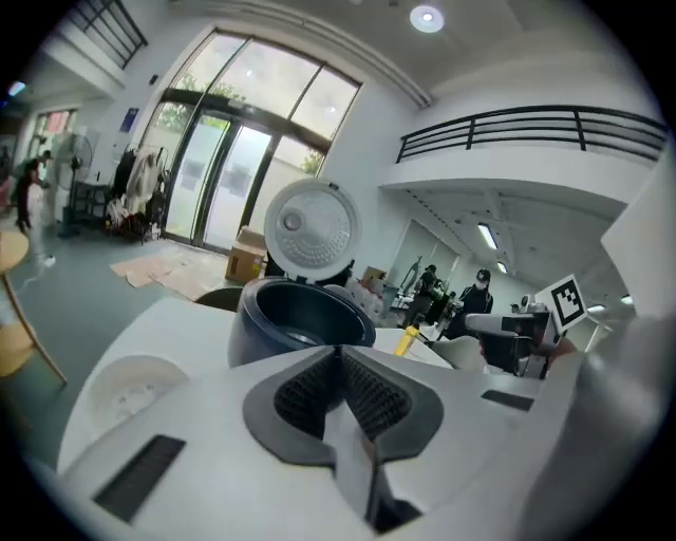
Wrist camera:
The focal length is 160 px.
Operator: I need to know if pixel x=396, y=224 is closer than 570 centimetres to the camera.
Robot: yes
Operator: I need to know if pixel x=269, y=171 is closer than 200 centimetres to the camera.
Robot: no
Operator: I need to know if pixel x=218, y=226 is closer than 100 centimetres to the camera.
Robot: no
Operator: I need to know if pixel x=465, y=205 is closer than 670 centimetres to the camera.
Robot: yes
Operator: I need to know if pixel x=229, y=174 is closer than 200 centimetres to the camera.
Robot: no
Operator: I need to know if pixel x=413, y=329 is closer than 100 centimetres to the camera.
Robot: yes
